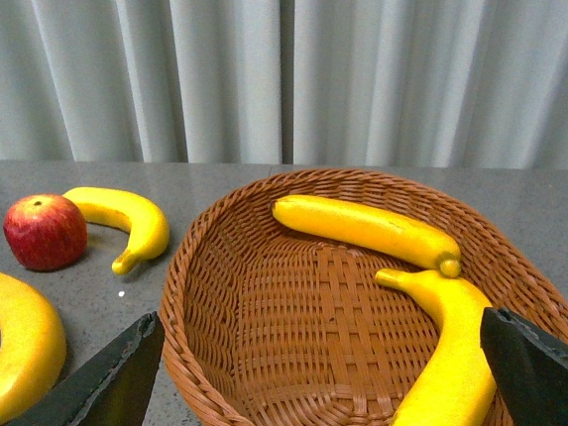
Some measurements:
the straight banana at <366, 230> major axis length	0.178 m
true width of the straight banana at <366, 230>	0.039 m
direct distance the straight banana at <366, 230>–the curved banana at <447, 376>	0.175 m
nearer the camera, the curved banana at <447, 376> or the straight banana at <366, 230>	the curved banana
